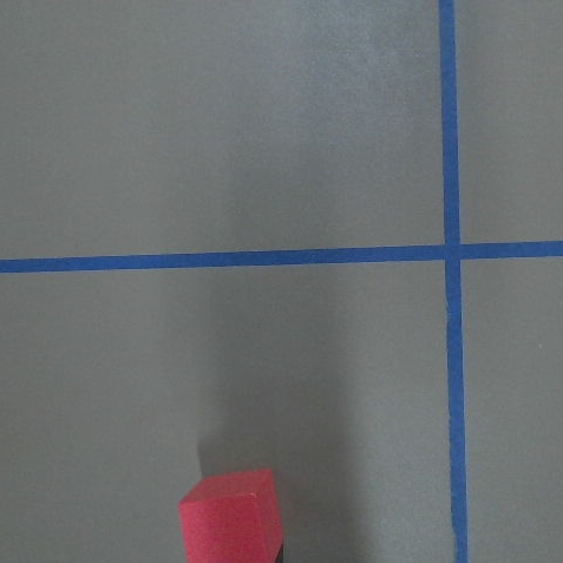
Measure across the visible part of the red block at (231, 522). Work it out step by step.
Physical size ≈ 6.5 cm
Endpoints: (181, 529), (278, 516)
Size in the image = √((278 − 181)² + (529 − 516)²) = 98 px
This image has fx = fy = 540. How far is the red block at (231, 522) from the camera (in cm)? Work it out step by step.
Distance = focal length × physical size ÷ size in the image = 540 × 6.5 ÷ 98 = 35.8 cm
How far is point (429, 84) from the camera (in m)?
0.37
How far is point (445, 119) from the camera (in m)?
0.37
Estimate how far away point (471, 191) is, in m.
0.36
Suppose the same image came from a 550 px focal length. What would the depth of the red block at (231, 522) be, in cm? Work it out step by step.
Distance = focal length × physical size ÷ size in the image = 550 × 6.5 ÷ 98 = 36.5 cm
